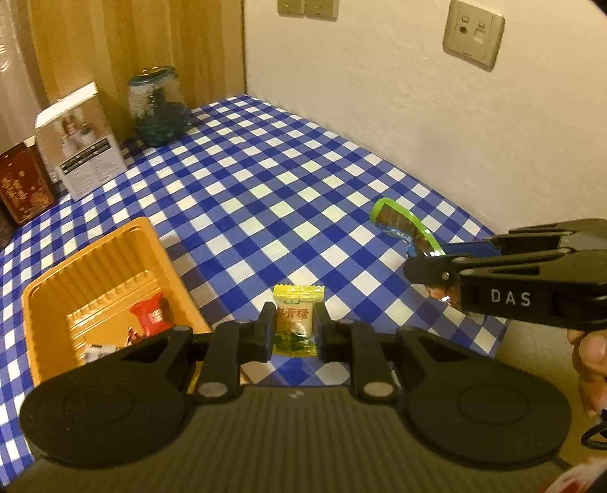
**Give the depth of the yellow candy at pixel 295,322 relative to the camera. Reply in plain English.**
0.156 metres or so.

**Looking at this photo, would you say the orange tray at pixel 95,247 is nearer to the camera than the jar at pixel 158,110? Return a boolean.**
true

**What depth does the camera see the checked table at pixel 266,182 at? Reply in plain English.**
Somewhere near 0.467 metres.

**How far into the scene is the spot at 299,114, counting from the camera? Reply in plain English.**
It's about 0.635 metres away.

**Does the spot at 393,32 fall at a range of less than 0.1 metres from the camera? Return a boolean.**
false

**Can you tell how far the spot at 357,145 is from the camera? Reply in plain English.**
It's 0.554 metres away.

